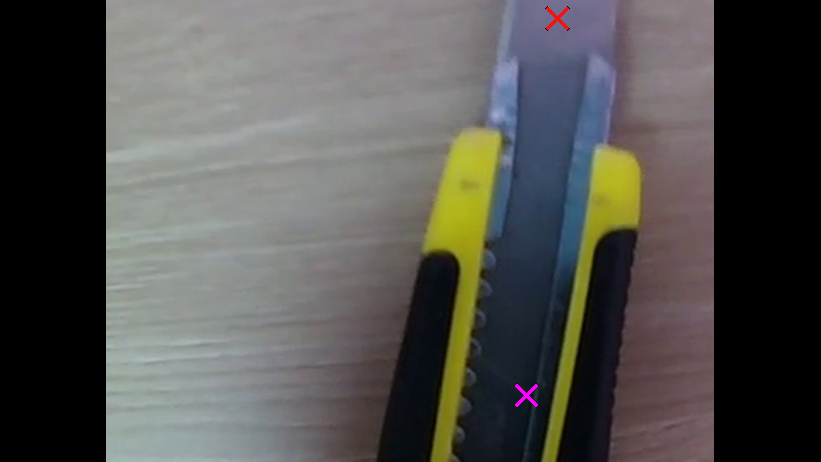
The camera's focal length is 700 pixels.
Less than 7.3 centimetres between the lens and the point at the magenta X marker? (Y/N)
N

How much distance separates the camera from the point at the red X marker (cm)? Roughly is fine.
11 centimetres

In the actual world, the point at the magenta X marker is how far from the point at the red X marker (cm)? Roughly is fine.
6 centimetres

